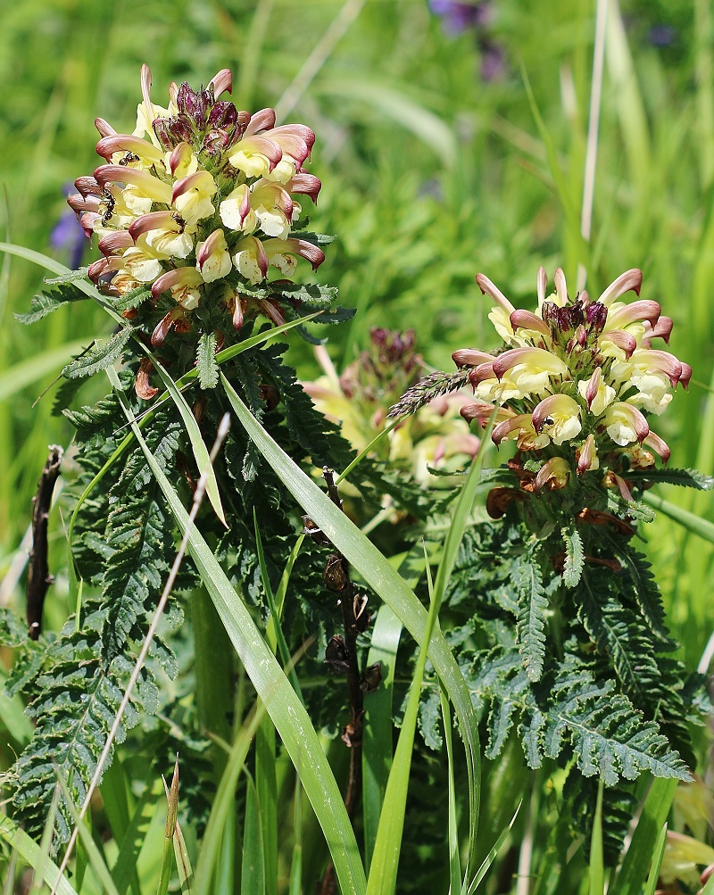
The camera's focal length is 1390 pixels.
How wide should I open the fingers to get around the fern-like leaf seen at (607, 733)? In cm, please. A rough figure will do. roughly 2 centimeters
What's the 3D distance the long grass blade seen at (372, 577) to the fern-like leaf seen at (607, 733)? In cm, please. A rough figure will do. ~6 centimeters
